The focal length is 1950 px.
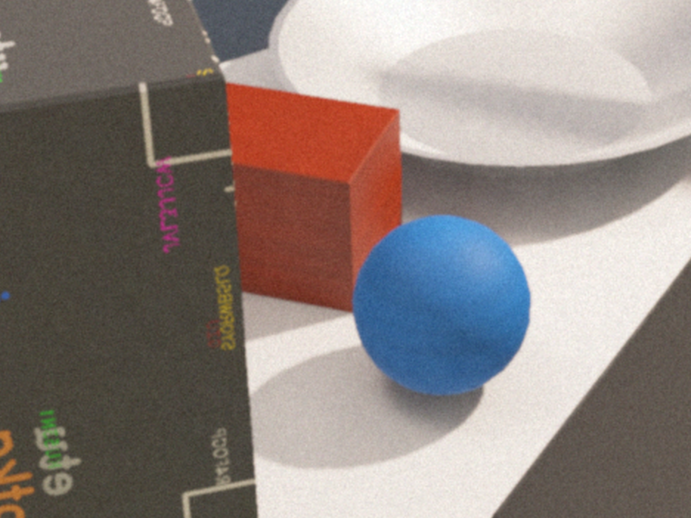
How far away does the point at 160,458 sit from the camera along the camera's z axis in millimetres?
306

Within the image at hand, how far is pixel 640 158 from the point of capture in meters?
0.581

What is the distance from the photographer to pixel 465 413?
19.06 inches

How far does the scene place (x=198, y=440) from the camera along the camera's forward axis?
30.6 cm

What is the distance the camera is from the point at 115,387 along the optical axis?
296 mm

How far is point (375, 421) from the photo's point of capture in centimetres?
48.3

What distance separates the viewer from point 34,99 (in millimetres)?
267

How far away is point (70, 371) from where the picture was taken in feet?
0.959

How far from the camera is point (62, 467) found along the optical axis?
0.302 m
